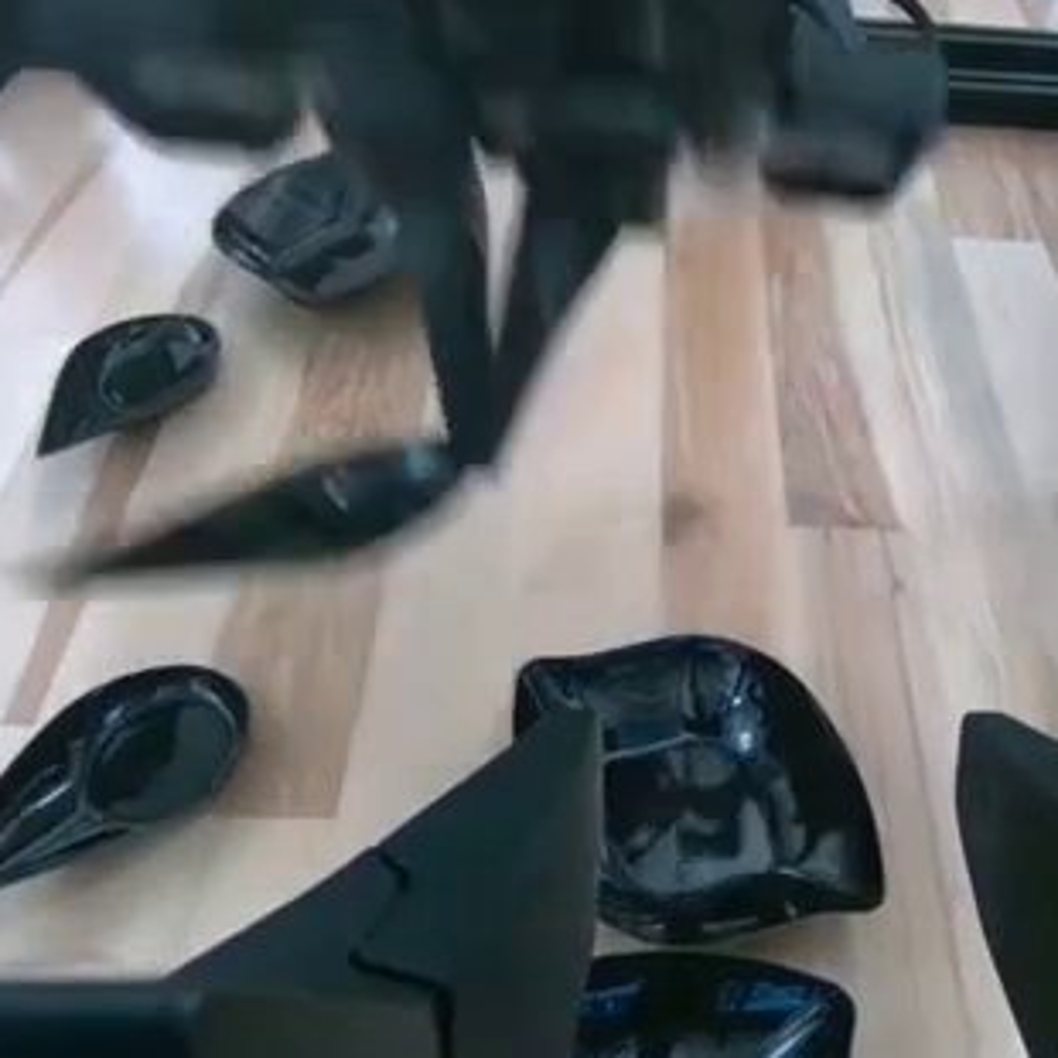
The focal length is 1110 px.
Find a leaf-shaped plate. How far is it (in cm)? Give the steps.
Location: (141, 366)
Edge pixels: (53, 397), (219, 344)
Size in the image = sqrt((219 - 53)^2 + (397 - 344)^2) = 174 px
Real size: about 6.0 cm
Distance from the camera = focal length * real size / size in the image = 1110 * 6.0 / 174 = 38.3 cm
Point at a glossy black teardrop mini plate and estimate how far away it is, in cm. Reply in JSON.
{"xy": [738, 844], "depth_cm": 27.9}
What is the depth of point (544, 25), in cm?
22.4
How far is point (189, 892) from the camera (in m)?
0.284
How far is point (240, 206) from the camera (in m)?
0.450
